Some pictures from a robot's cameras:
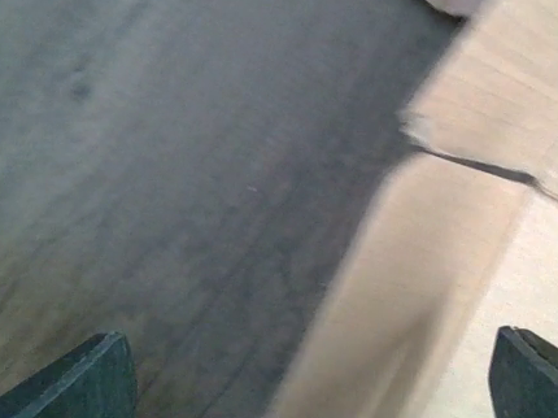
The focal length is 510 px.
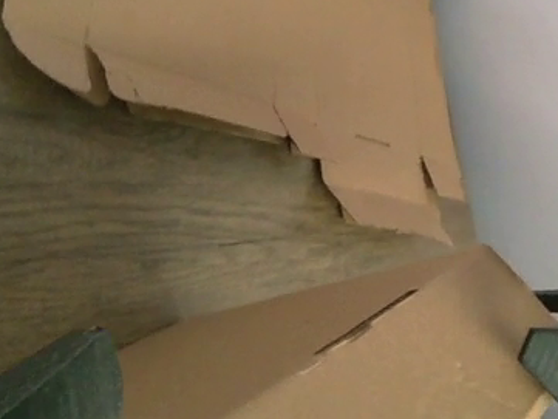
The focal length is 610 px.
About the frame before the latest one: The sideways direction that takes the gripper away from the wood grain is right.
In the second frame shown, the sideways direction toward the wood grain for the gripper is left.
